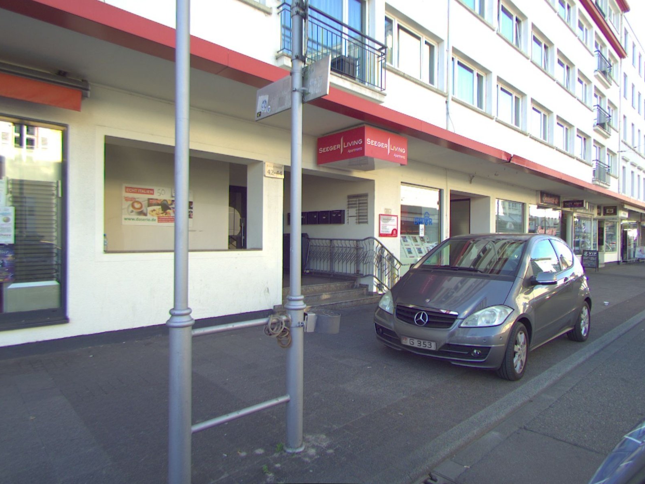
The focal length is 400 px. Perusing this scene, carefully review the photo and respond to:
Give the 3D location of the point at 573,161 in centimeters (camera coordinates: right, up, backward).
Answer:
(1162, 359, -1875)

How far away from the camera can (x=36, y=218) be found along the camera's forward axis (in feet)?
16.0

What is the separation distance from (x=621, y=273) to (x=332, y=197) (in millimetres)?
14732

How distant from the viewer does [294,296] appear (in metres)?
7.70

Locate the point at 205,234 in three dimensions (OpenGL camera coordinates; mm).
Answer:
(-2463, 138, -8351)

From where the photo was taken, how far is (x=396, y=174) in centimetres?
953

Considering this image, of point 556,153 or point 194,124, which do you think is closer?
point 194,124

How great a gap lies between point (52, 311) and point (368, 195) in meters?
6.38

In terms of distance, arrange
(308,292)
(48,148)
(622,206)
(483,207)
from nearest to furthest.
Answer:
(48,148)
(308,292)
(483,207)
(622,206)

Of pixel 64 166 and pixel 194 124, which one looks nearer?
pixel 194 124

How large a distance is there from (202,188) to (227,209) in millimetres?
692

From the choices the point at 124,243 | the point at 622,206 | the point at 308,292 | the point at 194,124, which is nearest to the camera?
the point at 194,124

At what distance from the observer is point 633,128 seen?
27857 millimetres

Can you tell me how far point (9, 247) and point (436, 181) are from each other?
364 inches

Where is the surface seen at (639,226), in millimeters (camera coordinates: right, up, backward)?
(22954, 1081, -29429)

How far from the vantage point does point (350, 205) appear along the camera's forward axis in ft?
31.5

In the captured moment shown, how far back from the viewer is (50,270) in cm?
496

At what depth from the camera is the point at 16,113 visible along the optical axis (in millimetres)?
4590

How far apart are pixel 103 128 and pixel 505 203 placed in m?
14.7

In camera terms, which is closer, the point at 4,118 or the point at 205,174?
the point at 4,118

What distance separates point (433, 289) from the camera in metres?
4.76

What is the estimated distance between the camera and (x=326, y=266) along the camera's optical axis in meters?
10.2

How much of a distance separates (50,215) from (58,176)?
1.62 ft
